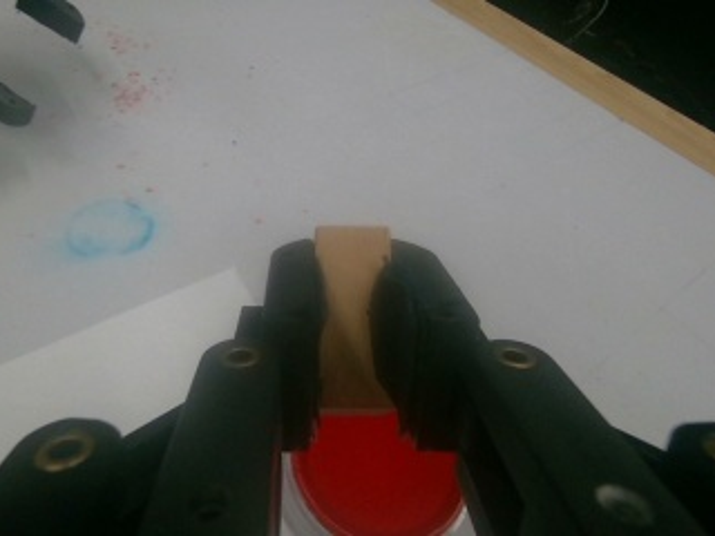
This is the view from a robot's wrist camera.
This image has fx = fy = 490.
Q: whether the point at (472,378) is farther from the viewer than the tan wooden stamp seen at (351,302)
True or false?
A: False
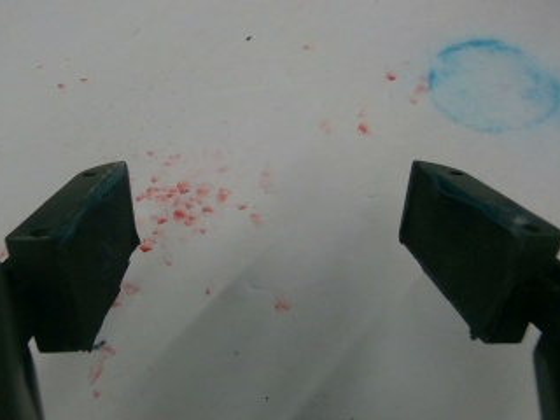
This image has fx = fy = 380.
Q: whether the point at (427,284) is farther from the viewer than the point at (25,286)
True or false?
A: True
